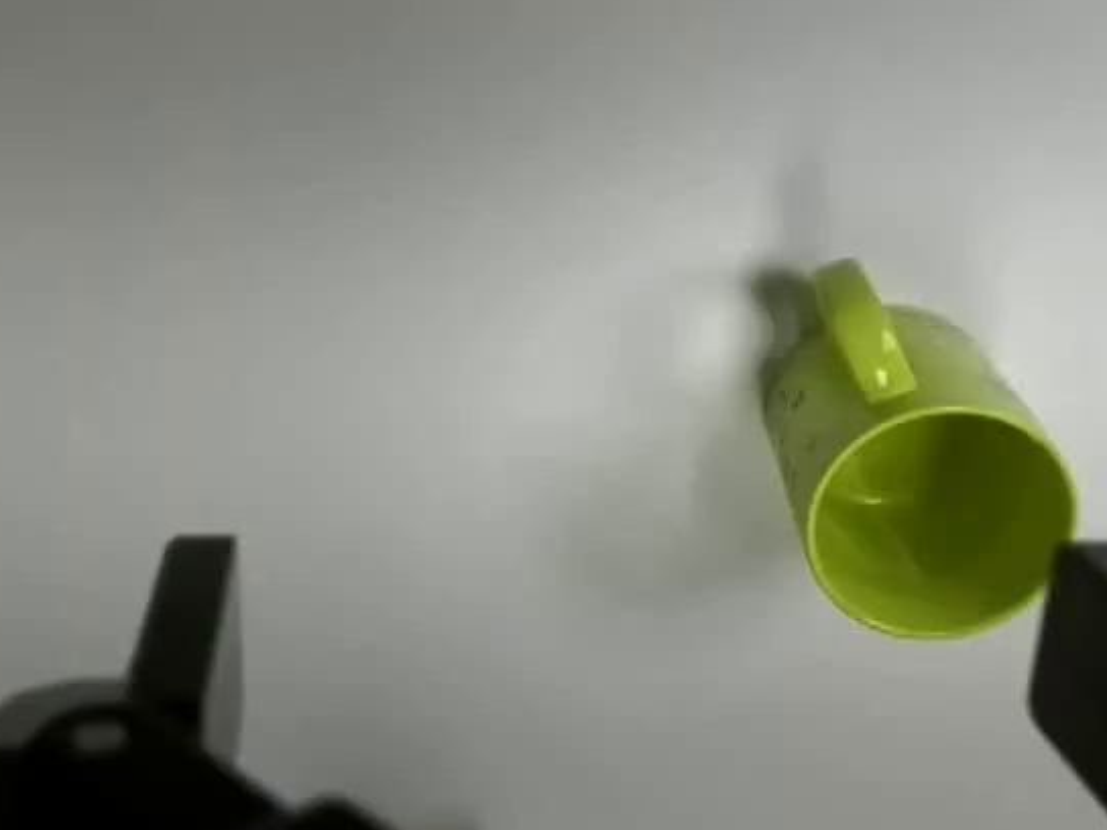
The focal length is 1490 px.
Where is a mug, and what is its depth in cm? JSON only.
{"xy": [918, 489], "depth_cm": 55.4}
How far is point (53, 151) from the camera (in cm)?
56.0
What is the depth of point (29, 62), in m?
0.547
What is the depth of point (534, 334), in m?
0.571
